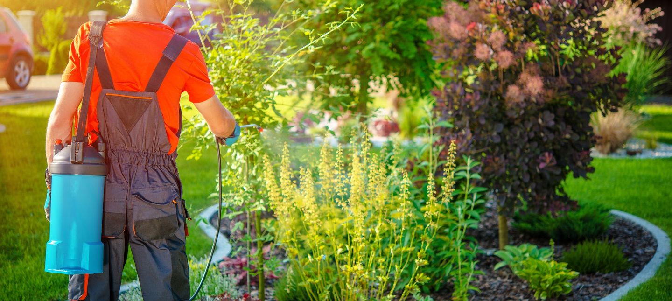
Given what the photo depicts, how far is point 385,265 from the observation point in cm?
314

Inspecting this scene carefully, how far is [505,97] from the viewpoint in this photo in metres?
4.04

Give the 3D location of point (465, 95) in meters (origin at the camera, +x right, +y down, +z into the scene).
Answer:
(0.89, -0.38, 4.19)

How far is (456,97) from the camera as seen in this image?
422 cm

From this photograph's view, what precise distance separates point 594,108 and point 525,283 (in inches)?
50.5

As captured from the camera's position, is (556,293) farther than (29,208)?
No

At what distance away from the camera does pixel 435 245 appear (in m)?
3.78

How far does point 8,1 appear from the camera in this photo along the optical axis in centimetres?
1762

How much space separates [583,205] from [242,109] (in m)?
3.10

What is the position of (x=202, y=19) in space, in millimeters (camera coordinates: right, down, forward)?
(-717, -704, 3266)

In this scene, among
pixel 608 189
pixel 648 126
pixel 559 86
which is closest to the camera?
pixel 559 86

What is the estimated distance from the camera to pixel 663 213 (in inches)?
215

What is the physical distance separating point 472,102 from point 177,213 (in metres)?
2.50

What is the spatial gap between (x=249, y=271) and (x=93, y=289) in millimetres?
1391

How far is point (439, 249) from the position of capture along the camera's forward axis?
149 inches

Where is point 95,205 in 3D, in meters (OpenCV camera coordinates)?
(-0.81, 0.18, 2.04)

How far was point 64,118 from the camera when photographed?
2076 mm

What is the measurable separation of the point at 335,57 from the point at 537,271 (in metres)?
2.95

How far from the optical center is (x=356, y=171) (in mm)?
2988

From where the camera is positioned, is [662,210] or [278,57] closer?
[278,57]

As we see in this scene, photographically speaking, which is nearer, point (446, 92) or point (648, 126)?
point (446, 92)

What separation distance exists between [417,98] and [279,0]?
180 cm

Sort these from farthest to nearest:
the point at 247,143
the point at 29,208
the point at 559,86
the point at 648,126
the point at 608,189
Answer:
the point at 648,126 > the point at 608,189 > the point at 29,208 > the point at 559,86 > the point at 247,143
